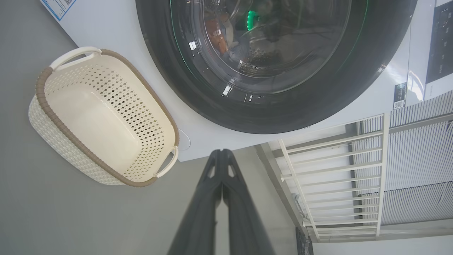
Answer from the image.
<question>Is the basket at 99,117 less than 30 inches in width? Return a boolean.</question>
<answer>True</answer>
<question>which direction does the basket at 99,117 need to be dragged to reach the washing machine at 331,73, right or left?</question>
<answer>Right</answer>
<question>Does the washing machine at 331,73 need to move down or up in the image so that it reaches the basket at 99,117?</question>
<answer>Down</answer>
